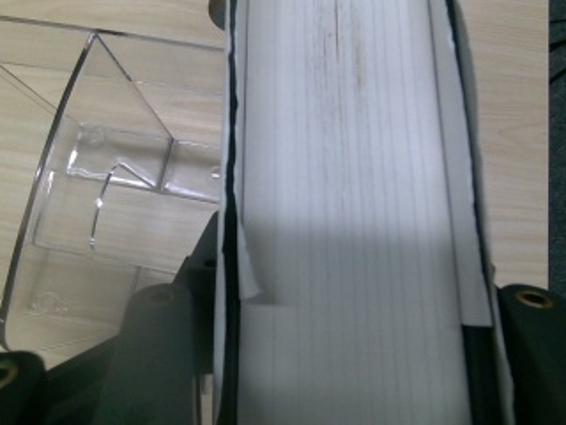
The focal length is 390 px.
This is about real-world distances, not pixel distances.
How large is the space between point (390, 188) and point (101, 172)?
26.8cm

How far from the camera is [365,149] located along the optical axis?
73 mm

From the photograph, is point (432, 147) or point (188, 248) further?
point (188, 248)

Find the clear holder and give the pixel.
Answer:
[91, 204]

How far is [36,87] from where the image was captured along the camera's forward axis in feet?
0.992

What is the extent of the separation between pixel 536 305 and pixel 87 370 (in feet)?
0.262

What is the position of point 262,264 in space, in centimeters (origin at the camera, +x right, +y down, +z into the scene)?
(-0.4, 0.9, 7.0)

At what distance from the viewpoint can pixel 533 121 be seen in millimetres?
286

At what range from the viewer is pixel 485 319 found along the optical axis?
66mm

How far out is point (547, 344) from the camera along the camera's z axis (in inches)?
2.37

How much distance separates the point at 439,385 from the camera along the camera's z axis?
0.214 ft

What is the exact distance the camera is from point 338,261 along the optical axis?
70mm

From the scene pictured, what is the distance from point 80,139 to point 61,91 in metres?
0.044

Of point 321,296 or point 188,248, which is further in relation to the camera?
point 188,248

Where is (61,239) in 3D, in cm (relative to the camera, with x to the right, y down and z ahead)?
(-16.1, 2.0, 28.0)

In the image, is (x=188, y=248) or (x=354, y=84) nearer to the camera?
(x=354, y=84)

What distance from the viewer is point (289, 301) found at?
0.069 m

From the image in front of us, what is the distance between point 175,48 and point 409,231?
144 millimetres
